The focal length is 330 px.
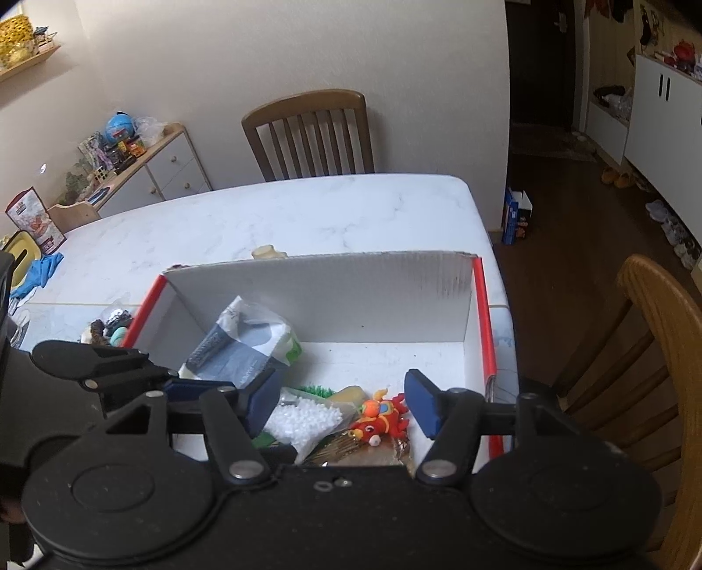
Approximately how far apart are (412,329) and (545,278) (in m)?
1.237

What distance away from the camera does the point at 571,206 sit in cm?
149.8

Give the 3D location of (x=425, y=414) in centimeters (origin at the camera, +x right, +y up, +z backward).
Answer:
(2.8, -4.0, -10.6)

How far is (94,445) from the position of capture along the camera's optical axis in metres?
0.051

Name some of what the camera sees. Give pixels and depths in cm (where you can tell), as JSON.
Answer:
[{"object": "grey-blue tissue pack", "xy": [246, 342], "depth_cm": 26.3}, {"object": "blue cloth", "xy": [40, 270]}, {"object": "red dragon toy", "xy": [382, 421], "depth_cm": 23.3}]

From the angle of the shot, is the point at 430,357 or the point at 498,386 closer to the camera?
the point at 498,386

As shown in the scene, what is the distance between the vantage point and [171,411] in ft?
0.259

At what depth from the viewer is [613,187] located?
154.9 centimetres

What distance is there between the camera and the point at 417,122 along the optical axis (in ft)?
3.431

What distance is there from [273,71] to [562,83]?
7.832 feet

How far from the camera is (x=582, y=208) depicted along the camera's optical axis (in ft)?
4.830

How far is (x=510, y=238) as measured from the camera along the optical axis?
1347 mm

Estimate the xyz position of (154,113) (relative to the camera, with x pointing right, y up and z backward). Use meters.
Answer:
(-0.823, 0.806, -1.071)

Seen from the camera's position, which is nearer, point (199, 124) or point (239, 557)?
point (239, 557)

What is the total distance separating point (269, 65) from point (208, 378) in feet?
3.742

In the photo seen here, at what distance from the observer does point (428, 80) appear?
2.997 feet

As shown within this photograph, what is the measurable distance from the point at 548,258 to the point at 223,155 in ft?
4.970

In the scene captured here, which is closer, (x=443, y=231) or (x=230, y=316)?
(x=230, y=316)
